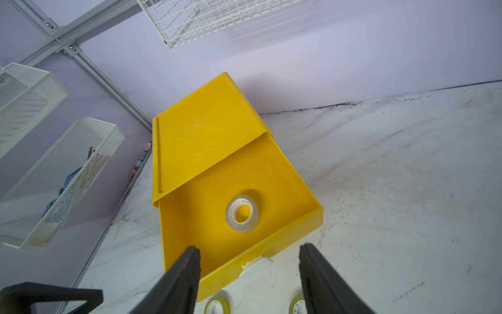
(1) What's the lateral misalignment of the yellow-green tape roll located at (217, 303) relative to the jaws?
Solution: left: 61 mm
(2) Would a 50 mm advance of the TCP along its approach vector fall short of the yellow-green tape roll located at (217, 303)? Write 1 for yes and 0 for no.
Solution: 1
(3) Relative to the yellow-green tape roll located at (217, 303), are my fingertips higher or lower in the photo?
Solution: higher
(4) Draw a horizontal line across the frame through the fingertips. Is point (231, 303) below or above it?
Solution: below
